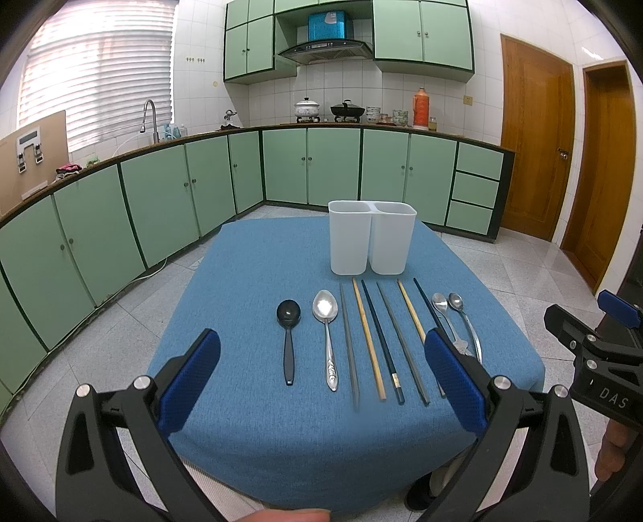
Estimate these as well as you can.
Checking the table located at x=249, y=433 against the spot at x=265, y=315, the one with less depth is the table located at x=249, y=433.
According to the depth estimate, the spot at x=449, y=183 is 162.7 centimeters from the camera.
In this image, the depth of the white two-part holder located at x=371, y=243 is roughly 43.6 centimeters.
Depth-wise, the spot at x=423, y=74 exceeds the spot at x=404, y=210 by 115.4 centimeters.
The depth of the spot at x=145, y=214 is 117.2 centimeters.
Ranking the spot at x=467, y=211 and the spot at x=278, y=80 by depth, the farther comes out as the spot at x=278, y=80.
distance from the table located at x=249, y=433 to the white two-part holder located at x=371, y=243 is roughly 35.4 centimeters
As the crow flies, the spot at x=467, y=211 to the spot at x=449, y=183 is 26.6 centimeters.
